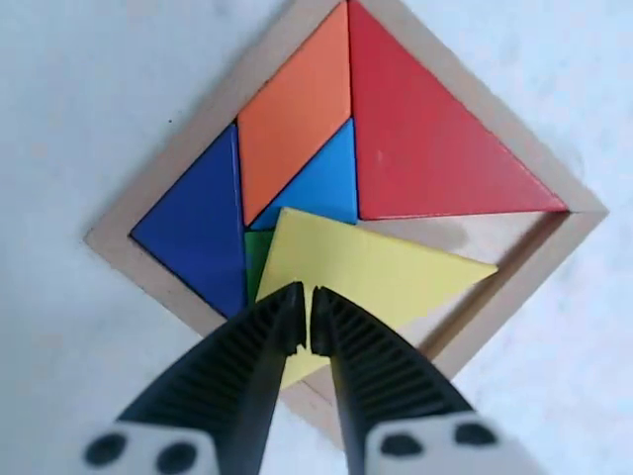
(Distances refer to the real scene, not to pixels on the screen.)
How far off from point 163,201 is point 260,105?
42 mm

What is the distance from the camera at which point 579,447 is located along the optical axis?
0.547 ft

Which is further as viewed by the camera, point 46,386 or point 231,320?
point 46,386

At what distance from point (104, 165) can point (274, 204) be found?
0.056 meters

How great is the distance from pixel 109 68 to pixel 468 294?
0.138 metres

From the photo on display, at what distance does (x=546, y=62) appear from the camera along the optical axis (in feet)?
0.491

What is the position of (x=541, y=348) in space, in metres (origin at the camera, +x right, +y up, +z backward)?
(0.077, -0.040, -0.161)

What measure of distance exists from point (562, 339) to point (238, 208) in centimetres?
12.3

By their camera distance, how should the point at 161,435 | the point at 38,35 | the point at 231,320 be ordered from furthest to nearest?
the point at 38,35 → the point at 231,320 → the point at 161,435

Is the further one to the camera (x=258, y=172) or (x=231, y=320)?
(x=258, y=172)

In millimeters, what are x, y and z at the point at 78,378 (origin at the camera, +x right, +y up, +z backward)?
(-83, -47, -150)

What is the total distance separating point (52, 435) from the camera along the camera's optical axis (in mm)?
152

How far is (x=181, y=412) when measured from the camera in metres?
0.084

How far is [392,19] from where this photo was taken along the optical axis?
137 mm

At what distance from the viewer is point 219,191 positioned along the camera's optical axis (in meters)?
0.139

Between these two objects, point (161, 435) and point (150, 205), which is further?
point (150, 205)

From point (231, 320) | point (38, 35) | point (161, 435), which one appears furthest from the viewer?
point (38, 35)

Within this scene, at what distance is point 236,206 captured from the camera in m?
0.139

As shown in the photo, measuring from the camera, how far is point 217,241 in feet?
0.460

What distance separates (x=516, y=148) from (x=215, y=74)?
100 mm

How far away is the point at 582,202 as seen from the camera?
14.9 cm

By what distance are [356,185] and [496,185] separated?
0.150 ft

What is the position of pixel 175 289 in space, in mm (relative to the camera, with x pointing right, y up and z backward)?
(-48, -16, -143)
